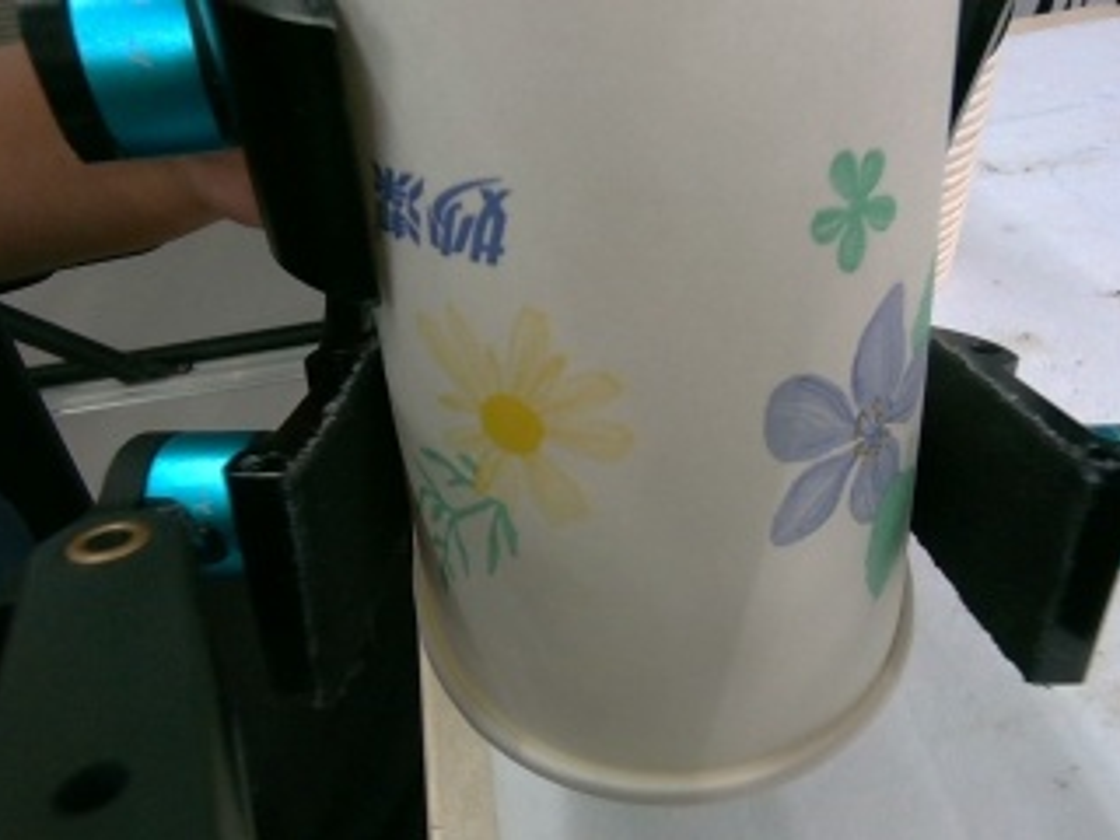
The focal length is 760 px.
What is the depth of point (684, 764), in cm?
9.0
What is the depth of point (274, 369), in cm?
148.3
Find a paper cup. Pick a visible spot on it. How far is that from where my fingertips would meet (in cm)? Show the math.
Where the fingertips would meet: at (650, 463), depth ≈ 11.2 cm
Paper cup: at (656, 351), depth ≈ 6.7 cm
Forward = object depth - fingertip depth = 6.7 - 11.2 = -4.5 cm
Right of the fingertips ≈ -0.3 cm
Down from the fingertips ≈ -1.2 cm
Distance = √(forward² + right² + down²) = √((-4.5)² + (-0.3)² + (-1.2)²) = 4.7 cm
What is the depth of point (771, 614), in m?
0.08
